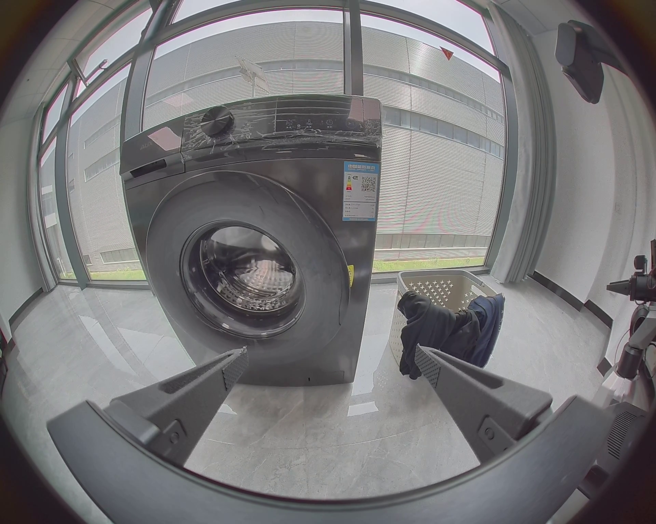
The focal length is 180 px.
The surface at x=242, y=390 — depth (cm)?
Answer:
~54.4 cm
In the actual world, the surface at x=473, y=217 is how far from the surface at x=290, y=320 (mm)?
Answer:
~1651 mm
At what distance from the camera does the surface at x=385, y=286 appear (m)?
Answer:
~1.247 m
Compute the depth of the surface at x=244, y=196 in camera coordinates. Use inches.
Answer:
~10.7 in
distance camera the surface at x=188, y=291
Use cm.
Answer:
~37.5 cm
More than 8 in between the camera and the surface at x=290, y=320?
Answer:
yes
